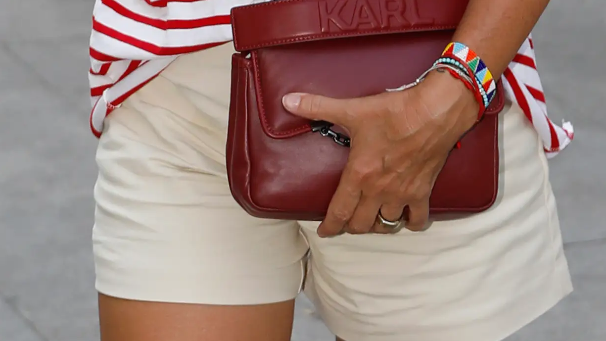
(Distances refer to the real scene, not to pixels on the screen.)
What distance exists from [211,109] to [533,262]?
0.49 m

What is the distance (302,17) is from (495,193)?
0.33 metres

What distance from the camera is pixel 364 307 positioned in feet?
8.21

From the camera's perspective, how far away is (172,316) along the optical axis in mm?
2393

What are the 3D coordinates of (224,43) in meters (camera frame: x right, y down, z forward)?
(-0.10, -0.15, 2.39)

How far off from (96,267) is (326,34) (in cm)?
49

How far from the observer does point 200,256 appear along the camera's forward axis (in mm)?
2399

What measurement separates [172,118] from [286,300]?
276 millimetres

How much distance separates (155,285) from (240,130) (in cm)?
25

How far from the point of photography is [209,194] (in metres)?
2.42

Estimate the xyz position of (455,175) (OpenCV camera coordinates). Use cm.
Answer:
(18, 1, 231)

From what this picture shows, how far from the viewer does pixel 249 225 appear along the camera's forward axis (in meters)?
2.42

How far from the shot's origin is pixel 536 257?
258 cm

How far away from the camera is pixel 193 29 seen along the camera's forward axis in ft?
7.82

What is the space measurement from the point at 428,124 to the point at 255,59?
0.70 ft

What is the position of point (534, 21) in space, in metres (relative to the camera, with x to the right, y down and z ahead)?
(0.28, -0.18, 2.35)

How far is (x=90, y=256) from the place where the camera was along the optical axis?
4.54 metres

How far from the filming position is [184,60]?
94.9 inches
